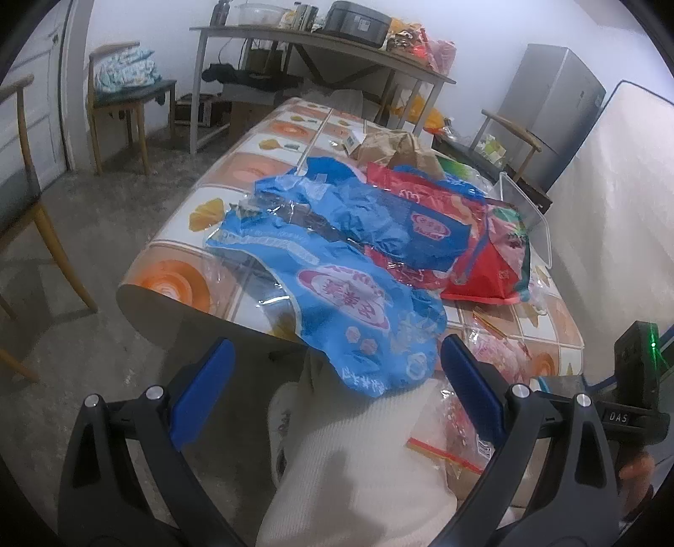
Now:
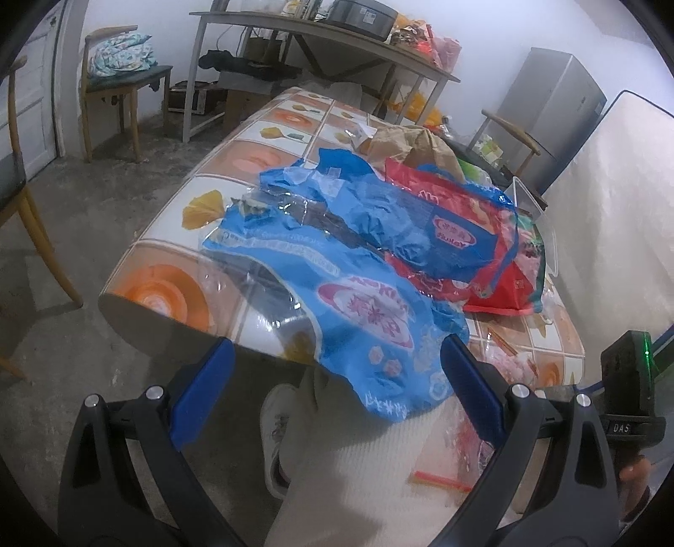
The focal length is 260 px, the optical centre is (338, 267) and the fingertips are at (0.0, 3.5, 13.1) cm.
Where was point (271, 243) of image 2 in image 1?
[261, 239]
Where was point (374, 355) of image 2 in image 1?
[351, 334]
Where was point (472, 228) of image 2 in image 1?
[446, 221]
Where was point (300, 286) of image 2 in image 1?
[283, 273]
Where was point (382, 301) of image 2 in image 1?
[356, 286]
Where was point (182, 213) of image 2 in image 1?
[189, 218]
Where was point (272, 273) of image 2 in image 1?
[261, 263]
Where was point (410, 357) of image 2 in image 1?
[386, 337]
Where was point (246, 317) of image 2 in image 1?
[241, 300]
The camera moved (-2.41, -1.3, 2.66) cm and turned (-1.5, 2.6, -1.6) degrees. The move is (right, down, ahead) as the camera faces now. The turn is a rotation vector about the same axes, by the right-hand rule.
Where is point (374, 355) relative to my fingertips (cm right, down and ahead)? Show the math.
In image 1: (351, 334)
Lens distortion: small
Corrected for the turn = (351, 334) rotated by (1.5, -2.6, 1.6) degrees = (337, 327)
Disparity in x = 337 − 374 = -37 px
Pixels from centre = 337 − 338 = -1 px
Depth = (focal length × move right − pixels from centre × move ahead) ÷ disparity = (260 × (-2.41) − (-1) × 2.66) ÷ (-37) = (-626.6 − (-2.66)) ÷ (-37) = -623.94 ÷ (-37) = 16.9 cm
Right of the camera ≈ 2.4 cm
Down from the camera ≈ 6.0 cm
From the fingertips = (right, down, depth) − fingertips = (2.4, 6.0, 16.9) − (0.0, 3.5, 13.1) = (2.4, 2.5, 3.8) cm
Between the fingers? no
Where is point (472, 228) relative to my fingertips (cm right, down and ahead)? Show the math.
In image 1: (446, 221)
Lens distortion: too large to triangulate
Estimated depth ≈ 19.8 cm
Right of the camera ≈ 11.3 cm
Down from the camera ≈ -3.3 cm
From the fingertips = (right, down, depth) − fingertips = (11.3, -3.3, 19.8) − (0.0, 3.5, 13.1) = (11.3, -6.8, 6.7) cm
Between the fingers? no
